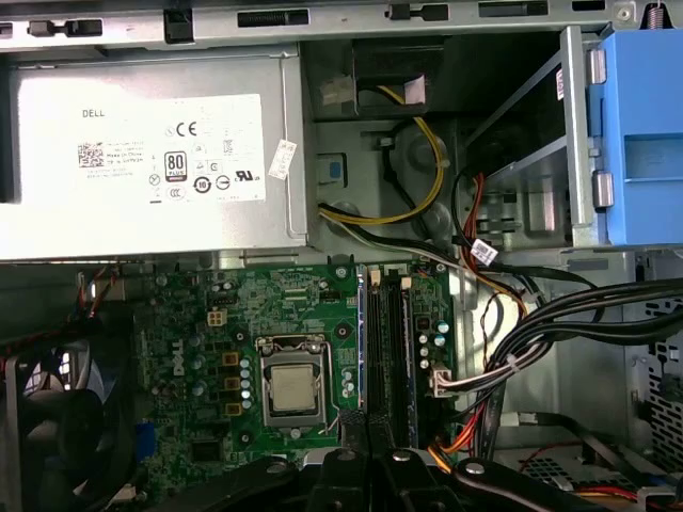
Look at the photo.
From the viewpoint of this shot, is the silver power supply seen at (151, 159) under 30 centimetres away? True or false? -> True.
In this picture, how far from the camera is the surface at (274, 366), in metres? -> Estimated at 0.302 metres.
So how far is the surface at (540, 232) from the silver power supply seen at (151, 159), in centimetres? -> 27.1 centimetres
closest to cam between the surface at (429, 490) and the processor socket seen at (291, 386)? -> Pretty sure it's the surface at (429, 490).
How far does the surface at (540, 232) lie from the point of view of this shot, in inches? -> 12.4 inches, roughly.
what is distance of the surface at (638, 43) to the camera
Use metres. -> That's 0.158 metres.
